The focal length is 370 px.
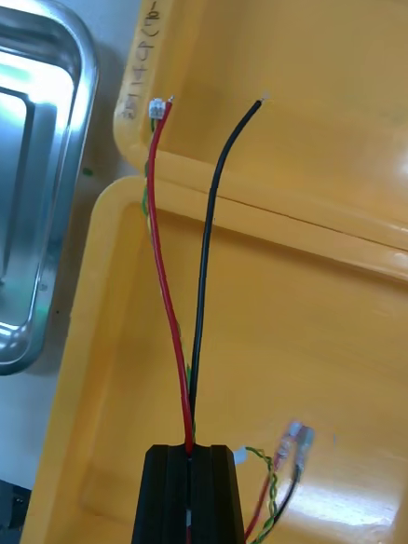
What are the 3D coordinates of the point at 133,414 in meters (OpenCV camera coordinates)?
(-0.058, 0.118, 0.299)

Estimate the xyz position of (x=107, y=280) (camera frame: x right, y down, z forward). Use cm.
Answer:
(-5.7, 0.5, 21.6)

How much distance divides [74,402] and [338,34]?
0.967 feet

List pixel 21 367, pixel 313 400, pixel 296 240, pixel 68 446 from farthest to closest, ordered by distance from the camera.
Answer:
pixel 313 400 → pixel 21 367 → pixel 68 446 → pixel 296 240

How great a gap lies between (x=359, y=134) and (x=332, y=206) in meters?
0.09

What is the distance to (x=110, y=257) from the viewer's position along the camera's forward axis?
0.21m

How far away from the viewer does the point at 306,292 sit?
0.27 metres

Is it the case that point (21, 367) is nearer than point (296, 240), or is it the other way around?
point (296, 240)

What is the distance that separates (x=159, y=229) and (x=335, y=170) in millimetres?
131

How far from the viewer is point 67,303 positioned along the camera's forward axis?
0.941 ft

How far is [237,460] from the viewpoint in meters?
0.30

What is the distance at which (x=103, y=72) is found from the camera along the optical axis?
256 mm

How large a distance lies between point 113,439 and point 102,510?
0.241 feet

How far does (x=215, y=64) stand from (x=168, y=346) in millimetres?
206

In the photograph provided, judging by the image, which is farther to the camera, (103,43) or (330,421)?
(330,421)

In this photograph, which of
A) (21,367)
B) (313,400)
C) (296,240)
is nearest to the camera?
(296,240)

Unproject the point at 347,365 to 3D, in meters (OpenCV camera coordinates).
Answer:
(0.109, 0.071, 0.282)

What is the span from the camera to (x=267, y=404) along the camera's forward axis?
0.29 meters

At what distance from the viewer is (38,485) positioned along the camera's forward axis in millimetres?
242

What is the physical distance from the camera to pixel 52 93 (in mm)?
259

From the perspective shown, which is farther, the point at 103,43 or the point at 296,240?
the point at 103,43

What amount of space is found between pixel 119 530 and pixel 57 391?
0.17 metres

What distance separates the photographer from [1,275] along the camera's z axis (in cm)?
28.5
